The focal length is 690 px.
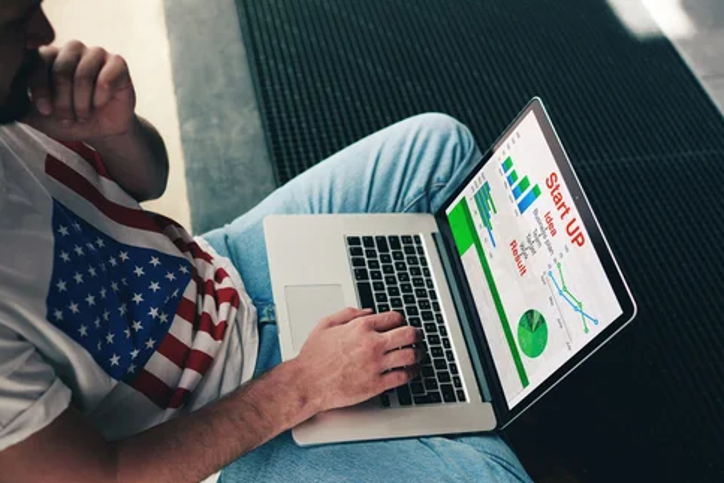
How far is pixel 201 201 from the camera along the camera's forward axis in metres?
1.94

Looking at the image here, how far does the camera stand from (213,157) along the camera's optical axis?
6.69 feet

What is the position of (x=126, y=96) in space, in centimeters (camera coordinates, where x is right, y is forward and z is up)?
(-36, 105, 22)

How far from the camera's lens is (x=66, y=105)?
997 mm

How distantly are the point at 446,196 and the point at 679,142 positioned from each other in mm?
1189

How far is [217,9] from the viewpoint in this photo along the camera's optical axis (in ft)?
7.79

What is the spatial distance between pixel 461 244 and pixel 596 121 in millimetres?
1137

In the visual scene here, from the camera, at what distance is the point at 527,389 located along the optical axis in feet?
3.53

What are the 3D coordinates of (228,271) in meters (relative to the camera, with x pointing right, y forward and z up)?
(-0.25, 1.26, -0.05)

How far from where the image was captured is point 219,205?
6.37 ft

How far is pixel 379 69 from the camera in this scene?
2.25m

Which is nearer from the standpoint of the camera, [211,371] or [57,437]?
[57,437]

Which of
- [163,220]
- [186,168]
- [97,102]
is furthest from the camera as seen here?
[186,168]

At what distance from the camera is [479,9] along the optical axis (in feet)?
8.04

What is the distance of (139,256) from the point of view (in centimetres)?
105

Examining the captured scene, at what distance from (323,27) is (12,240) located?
166cm

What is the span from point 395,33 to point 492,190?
128cm

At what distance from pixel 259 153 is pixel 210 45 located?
1.63ft

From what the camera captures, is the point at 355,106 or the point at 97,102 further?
the point at 355,106

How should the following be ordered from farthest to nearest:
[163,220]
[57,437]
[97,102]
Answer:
[163,220], [97,102], [57,437]

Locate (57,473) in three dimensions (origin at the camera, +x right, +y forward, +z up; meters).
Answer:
(-0.36, 0.80, -0.28)

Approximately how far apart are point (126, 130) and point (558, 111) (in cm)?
153

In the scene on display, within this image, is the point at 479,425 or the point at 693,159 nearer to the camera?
the point at 479,425
